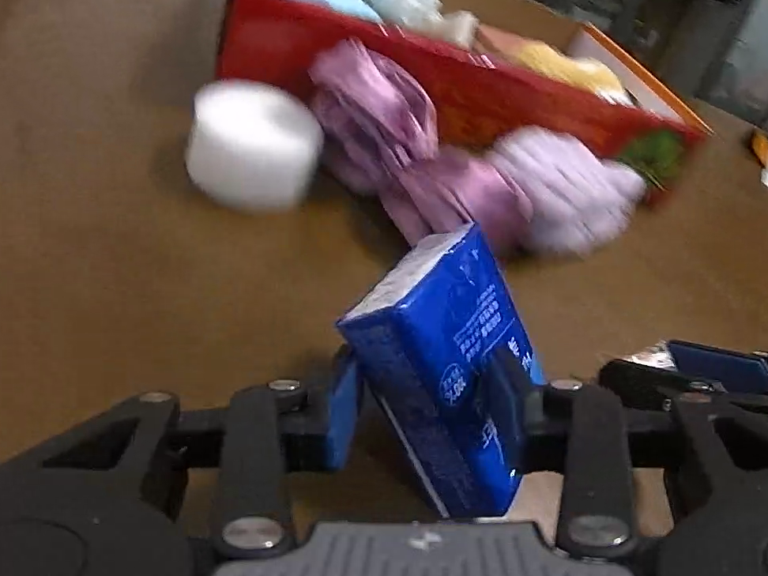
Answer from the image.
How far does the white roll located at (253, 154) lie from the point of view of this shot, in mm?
About 238 millimeters.
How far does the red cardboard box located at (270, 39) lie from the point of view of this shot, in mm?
About 288 millimeters.
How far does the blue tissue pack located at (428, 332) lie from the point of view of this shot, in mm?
About 130 millimeters.
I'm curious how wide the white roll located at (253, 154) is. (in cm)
My estimate is 5.8 centimeters.
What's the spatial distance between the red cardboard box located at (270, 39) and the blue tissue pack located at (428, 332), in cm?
I get 21.3 centimeters.
